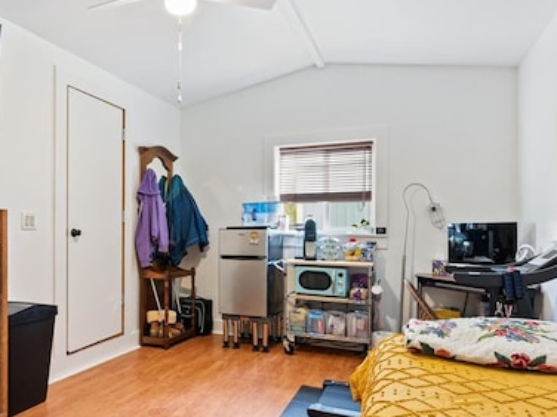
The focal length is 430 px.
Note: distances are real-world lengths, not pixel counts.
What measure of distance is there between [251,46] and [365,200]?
178 cm

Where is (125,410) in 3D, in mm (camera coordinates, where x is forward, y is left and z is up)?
(2395, 923, -1217)

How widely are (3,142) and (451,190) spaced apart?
362cm

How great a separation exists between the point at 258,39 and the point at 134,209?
1875 mm

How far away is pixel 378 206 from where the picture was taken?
13.8 ft

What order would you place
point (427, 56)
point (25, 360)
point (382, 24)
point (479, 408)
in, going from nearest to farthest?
1. point (479, 408)
2. point (25, 360)
3. point (382, 24)
4. point (427, 56)

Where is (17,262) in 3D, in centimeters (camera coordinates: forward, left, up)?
(263, 176, -36)

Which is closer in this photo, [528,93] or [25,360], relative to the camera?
[25,360]

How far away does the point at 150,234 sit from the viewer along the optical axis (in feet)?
12.9

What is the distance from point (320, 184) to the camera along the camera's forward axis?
4.40m

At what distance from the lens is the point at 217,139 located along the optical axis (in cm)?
463

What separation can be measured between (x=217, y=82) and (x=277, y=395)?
2.96 m

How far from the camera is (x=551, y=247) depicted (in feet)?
9.62

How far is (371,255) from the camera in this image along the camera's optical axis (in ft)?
12.8

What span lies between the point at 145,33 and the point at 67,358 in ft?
8.26

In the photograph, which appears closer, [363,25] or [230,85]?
[363,25]

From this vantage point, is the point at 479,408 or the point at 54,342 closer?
the point at 479,408

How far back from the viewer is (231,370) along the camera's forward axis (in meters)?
3.23

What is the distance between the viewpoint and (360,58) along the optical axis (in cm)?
413

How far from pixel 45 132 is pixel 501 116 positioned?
147 inches

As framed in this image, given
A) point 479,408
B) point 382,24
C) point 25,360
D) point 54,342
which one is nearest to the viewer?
point 479,408

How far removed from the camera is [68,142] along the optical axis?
3115 millimetres

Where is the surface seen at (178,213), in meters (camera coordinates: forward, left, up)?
(4.24, 1.04, -0.06)
